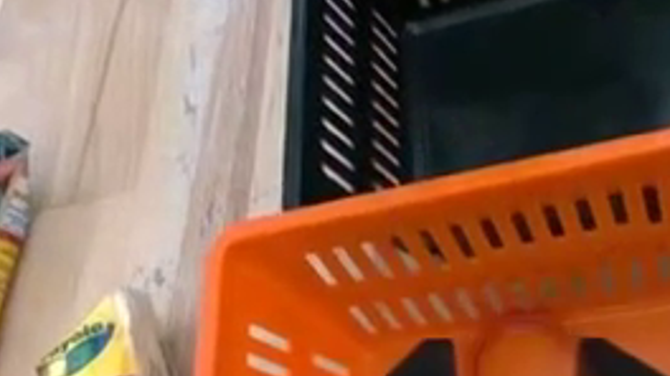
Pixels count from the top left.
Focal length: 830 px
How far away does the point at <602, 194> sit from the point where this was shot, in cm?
around 16.6 cm
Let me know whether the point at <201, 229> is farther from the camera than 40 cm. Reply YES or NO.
NO
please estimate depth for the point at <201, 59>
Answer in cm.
around 31.4 cm
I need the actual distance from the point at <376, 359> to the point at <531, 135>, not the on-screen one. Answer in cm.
around 7.7 cm
